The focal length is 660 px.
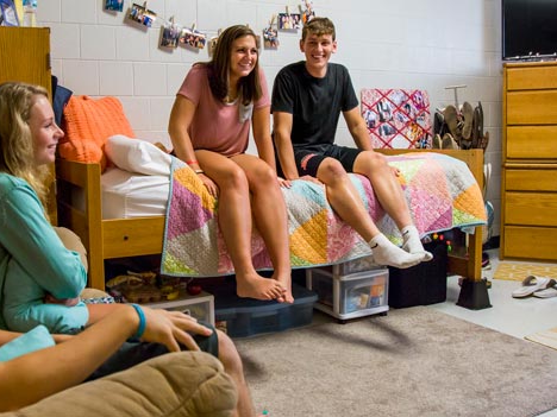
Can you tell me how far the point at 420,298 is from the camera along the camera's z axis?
10.9ft

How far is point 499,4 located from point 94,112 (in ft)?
10.2

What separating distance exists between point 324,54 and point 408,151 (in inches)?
37.1

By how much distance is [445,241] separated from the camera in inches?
133

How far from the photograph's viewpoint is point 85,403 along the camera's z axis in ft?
2.63

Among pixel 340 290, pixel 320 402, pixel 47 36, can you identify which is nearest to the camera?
pixel 320 402

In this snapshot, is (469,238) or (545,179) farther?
(545,179)

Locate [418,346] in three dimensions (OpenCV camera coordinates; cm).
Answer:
(56, 55, 269)

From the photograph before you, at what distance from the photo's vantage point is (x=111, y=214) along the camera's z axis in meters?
2.39

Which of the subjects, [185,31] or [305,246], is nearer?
[305,246]

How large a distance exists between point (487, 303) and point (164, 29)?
2122mm

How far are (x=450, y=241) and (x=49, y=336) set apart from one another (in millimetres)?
2947

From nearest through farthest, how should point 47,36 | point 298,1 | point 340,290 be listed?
point 47,36, point 340,290, point 298,1

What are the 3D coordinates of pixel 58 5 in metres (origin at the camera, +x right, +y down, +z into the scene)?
(-1.04, -0.96, 3.08)

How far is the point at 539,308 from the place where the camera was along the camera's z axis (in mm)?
3273

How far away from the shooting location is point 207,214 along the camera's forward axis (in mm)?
2508

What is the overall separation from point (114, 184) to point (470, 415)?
1.43 m

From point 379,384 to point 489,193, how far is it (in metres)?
2.89

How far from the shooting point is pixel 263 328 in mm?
2896

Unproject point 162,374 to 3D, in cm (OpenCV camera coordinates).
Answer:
(-15, 22, 86)

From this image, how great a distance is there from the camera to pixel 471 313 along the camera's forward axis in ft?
10.6

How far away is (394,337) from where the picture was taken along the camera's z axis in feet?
9.20

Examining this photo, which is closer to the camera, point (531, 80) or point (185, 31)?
point (185, 31)
